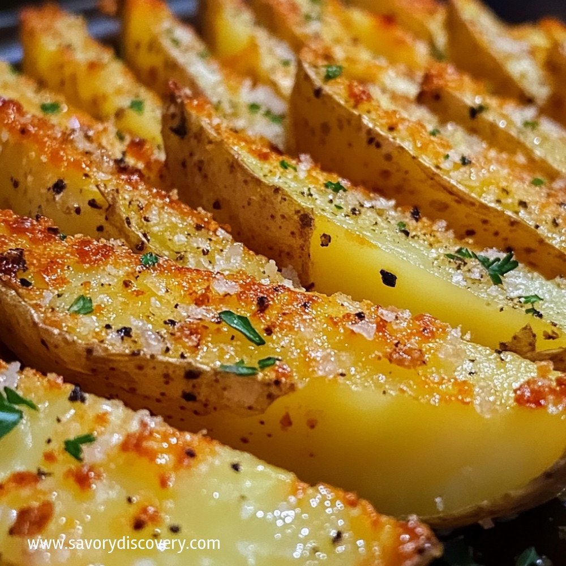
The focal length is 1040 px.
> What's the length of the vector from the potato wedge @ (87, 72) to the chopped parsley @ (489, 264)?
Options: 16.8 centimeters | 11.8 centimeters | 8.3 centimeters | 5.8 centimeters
11.8 centimeters
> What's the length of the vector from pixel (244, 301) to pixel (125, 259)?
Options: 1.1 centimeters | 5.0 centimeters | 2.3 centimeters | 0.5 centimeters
2.3 centimeters
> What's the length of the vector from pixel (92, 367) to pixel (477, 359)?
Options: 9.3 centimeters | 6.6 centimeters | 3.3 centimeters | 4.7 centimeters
6.6 centimeters
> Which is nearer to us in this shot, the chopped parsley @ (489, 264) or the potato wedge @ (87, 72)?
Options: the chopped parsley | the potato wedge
the chopped parsley
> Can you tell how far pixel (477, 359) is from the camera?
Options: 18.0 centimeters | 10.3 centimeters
18.0 centimeters
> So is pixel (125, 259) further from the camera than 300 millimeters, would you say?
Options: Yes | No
No
